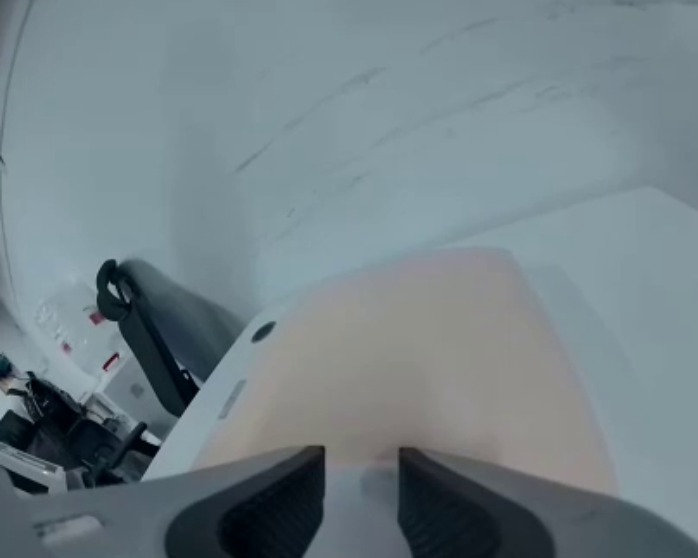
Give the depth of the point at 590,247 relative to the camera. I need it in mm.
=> 268 millimeters
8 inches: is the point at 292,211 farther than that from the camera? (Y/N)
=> Y
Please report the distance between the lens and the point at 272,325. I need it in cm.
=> 55.5 centimeters
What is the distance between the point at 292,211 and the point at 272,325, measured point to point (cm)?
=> 24.6 centimeters
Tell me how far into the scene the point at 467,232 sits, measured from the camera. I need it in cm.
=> 44.9 centimeters
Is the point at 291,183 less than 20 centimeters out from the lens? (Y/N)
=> N
